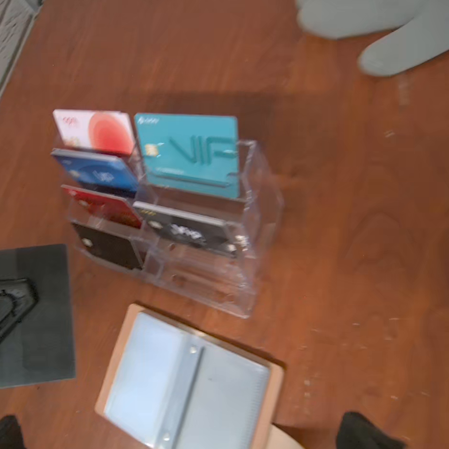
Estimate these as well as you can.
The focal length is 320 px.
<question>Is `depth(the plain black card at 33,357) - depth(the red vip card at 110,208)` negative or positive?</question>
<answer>negative</answer>
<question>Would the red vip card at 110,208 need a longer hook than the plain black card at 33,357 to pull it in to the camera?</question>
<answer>yes</answer>
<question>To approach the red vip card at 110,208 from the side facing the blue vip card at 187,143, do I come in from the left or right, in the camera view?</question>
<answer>right</answer>
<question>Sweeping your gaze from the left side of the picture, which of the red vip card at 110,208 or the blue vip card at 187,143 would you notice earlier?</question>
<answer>the red vip card</answer>
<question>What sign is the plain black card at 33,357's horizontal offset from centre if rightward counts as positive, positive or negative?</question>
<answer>negative</answer>
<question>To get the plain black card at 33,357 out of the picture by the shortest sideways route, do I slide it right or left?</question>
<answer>left</answer>
